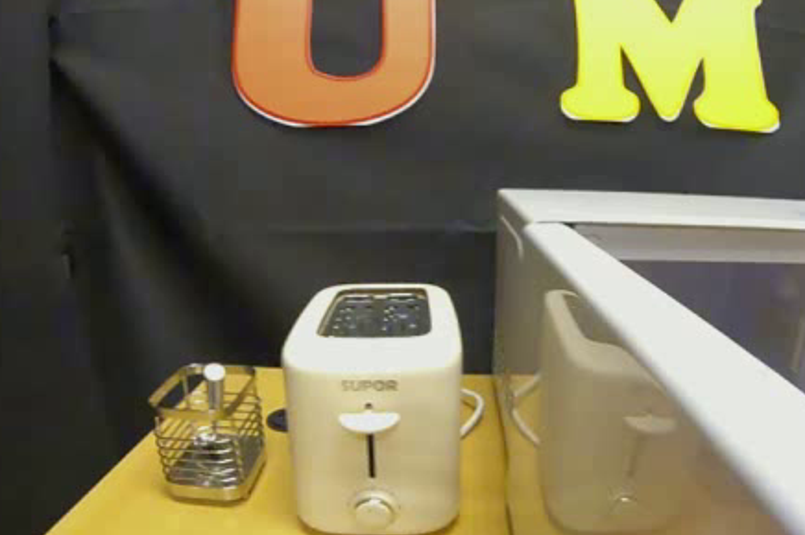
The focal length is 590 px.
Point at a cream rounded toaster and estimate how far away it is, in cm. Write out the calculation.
Pixel: (379, 342)
Opposite edges: (288, 412), (461, 407)
Apparent span = √((461 - 288)² + (412 - 407)²) = 173 px
True span ≈ 10.9 cm
Depth = focal length × true span / apparent span = 590 × 10.9 / 173 = 37.2 cm
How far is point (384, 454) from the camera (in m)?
0.36
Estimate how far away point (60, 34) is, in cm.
64.0
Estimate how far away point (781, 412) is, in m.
0.11
